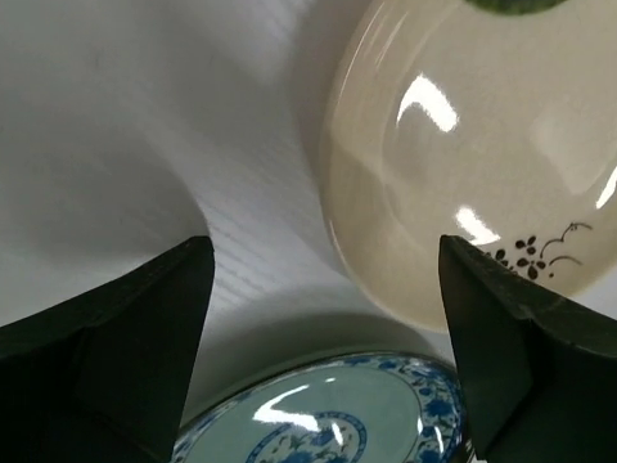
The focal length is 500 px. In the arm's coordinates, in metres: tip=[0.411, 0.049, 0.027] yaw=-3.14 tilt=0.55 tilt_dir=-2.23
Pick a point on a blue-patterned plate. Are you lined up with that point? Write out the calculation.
Blue-patterned plate: at (368, 422)
Where the gripper would land: (310, 228)
Error right in the image ≈ 0.022 m
Error up in the image ≈ -0.101 m
Image right, in the arm's axes = (cos(yaw), sin(yaw)) = (cos(-3.14), sin(-3.14)) = (-1.000, -0.002)
Image up, in the arm's axes = (-sin(yaw), cos(yaw)) = (0.002, -1.000)
Move = error right · image right + error up · image up = 0.022 · (-1.000, -0.002) + (-0.101) · (0.002, -1.000) = (-0.022, 0.101) m
New position = tip + move = (0.411, 0.049) + (-0.022, 0.101) = (0.389, 0.150) m
Distance to move = √((-0.022)² + 0.101²) = 0.103 m
Lined up (within 0.02 m)? 0.103 ≥ 0.02, so no
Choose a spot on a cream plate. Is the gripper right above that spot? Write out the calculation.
Cream plate: at (531, 90)
Where the gripper would land: (310, 228)
Error right in the image ≈ 0.074 m
Error up in the image ≈ 0.038 m
Image right, in the arm's axes = (cos(yaw), sin(yaw)) = (cos(-3.14), sin(-3.14)) = (-1.000, -0.002)
Image up, in the arm's axes = (-sin(yaw), cos(yaw)) = (0.002, -1.000)
Move = error right · image right + error up · image up = 0.074 · (-1.000, -0.002) + 0.038 · (0.002, -1.000) = (-0.074, -0.038) m
New position = tip + move = (0.411, 0.049) + (-0.074, -0.038) = (0.337, 0.011) m
Distance to move = √((-0.074)² + (-0.038)²) = 0.083 m
Lined up (within 0.02 m)? 0.083 ≥ 0.02, so no
